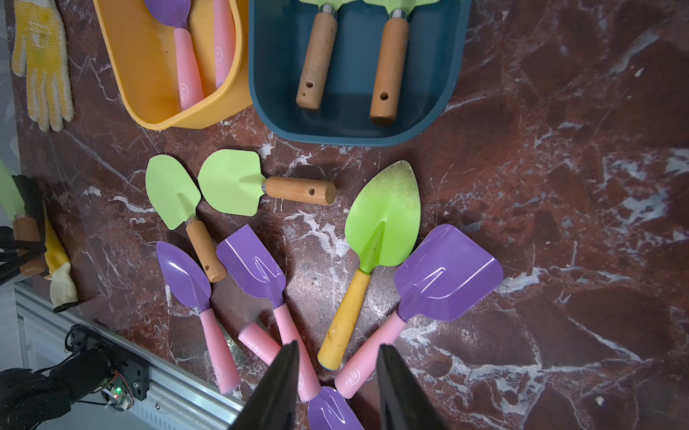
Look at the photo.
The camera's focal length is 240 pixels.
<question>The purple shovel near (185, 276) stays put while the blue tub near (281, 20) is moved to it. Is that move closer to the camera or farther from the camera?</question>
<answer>farther</answer>
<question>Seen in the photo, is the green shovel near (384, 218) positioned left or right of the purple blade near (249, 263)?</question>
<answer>right</answer>
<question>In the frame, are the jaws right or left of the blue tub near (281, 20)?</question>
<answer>right</answer>
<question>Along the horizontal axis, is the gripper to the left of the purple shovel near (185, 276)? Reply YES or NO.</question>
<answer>NO</answer>
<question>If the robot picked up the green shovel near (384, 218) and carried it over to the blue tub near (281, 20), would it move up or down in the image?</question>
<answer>up</answer>
